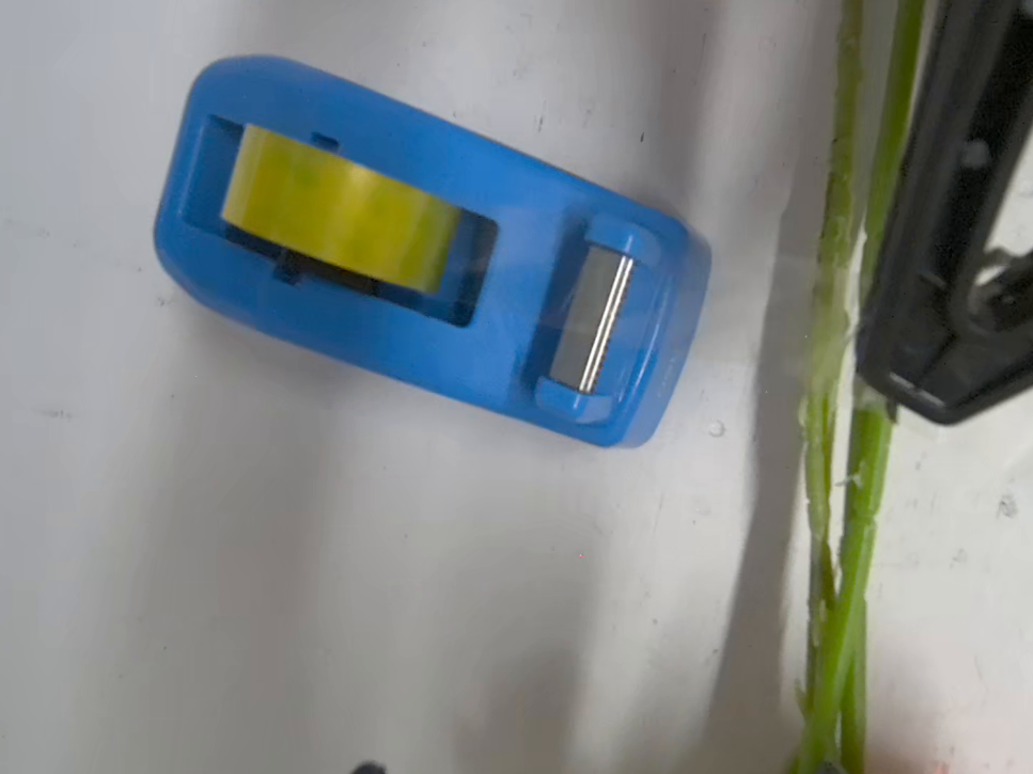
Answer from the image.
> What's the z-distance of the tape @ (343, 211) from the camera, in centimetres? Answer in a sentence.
The tape @ (343, 211) is at a depth of 13.5 centimetres.
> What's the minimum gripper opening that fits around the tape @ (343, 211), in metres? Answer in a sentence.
The physical width of the tape @ (343, 211) comes out to 0.019 metres.
